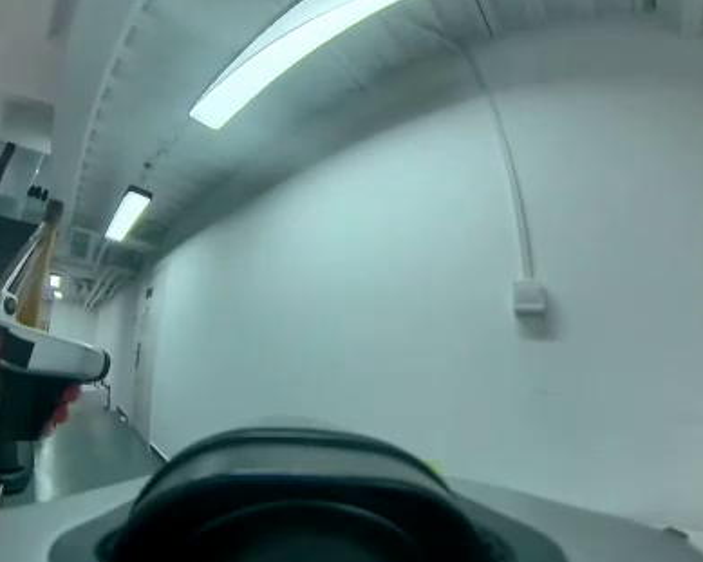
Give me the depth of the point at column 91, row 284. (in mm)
Depth: 3381mm.
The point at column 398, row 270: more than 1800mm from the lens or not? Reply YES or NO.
NO
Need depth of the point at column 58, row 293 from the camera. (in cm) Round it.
Looks like 302cm.
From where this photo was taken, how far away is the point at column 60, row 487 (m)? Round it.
0.83m or so.
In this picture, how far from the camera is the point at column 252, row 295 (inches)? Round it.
I'd estimate 60in.
